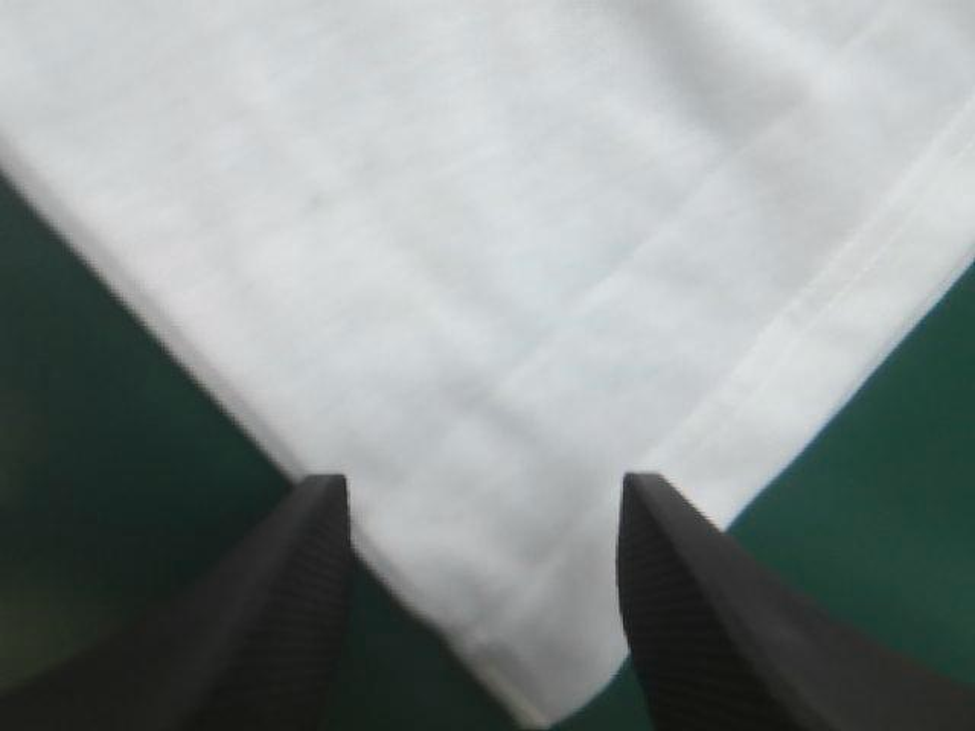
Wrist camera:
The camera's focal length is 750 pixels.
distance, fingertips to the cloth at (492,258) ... 0.045 m.
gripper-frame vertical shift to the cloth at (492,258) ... 0.037 m up.
